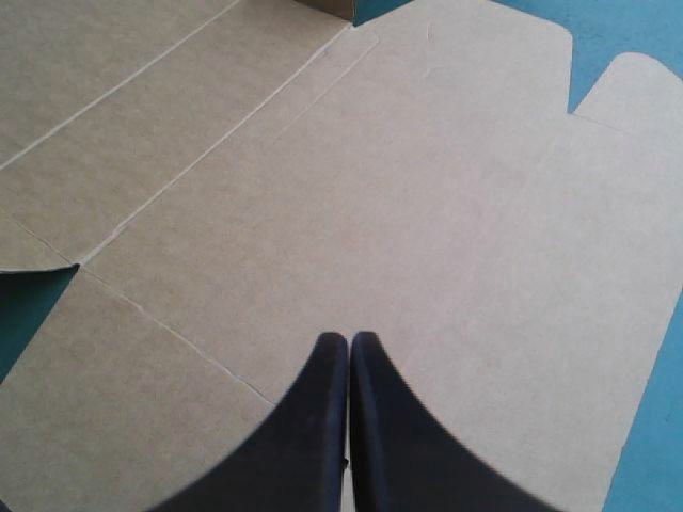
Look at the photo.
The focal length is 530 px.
What is the direct line distance between the surface at 637,299 and the surface at 400,165? -> Estimated: 16.0 cm.
How far is the surface at 487,141 from where the picture was taken? -> 36.6 cm, roughly.
the depth at the surface at 400,165? -> Approximately 35.3 cm.
Which is nearer to the camera, would you say: the surface at 158,284 or the surface at 666,166? -> The nearer one is the surface at 158,284.
Need to know if the surface at 626,77 is further from the camera than the surface at 132,201. -> yes
